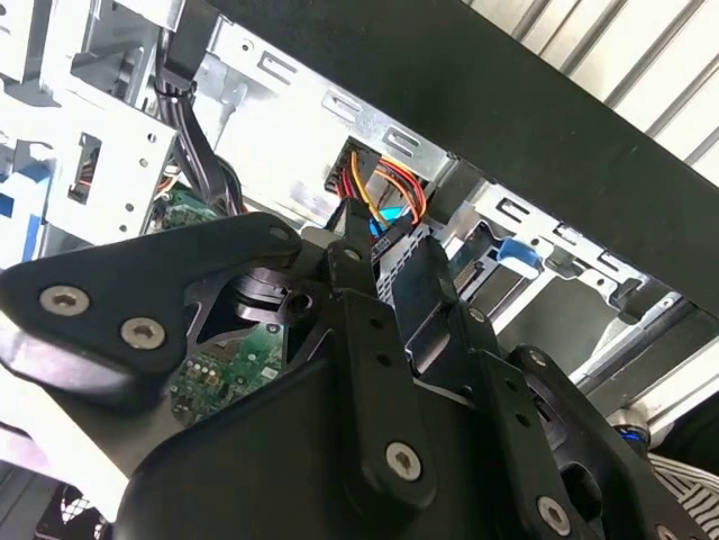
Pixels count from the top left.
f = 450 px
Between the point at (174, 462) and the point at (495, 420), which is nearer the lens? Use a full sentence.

Of the point at (495, 420) and the point at (174, 462), nearest the camera position is the point at (174, 462).

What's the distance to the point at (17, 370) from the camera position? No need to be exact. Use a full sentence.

Seen from the camera, the point at (17, 370) lies at a depth of 6 centimetres.

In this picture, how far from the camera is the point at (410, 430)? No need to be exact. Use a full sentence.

In this image, the depth of the point at (410, 430) is roughly 7 centimetres.

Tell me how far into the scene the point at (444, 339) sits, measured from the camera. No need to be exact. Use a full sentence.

From the lens, the point at (444, 339) is about 12 centimetres away.

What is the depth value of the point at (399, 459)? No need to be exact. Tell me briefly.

The point at (399, 459) sits 6 centimetres from the camera.

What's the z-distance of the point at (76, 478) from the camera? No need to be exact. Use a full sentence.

Along the camera's viewing axis, the point at (76, 478) is 6 centimetres out.

